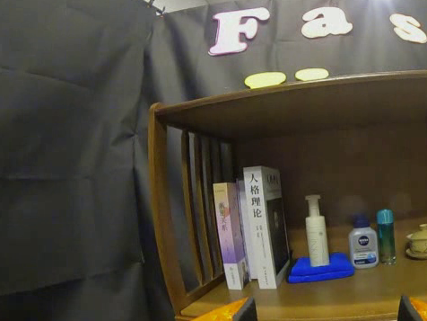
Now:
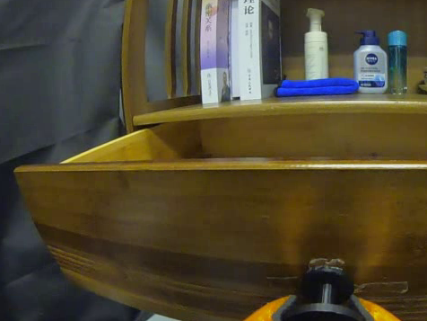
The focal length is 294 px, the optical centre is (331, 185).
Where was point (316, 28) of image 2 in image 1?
[314, 213]
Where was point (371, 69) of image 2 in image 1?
[364, 249]
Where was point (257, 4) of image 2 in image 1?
[263, 205]
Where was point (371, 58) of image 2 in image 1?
[363, 240]
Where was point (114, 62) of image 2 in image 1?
[130, 207]
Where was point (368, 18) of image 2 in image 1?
[358, 188]
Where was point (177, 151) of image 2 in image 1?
out of view
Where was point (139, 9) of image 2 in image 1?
[164, 218]
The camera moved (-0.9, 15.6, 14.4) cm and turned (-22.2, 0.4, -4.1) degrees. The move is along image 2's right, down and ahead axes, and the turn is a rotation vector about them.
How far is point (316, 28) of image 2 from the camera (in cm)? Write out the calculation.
Match in image 1: (314, 213)
Lens distortion: too large to triangulate
Estimated depth: about 49.0 cm
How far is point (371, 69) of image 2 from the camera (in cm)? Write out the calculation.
Match in image 1: (364, 249)
Lens distortion: too large to triangulate
Estimated depth: about 49.5 cm
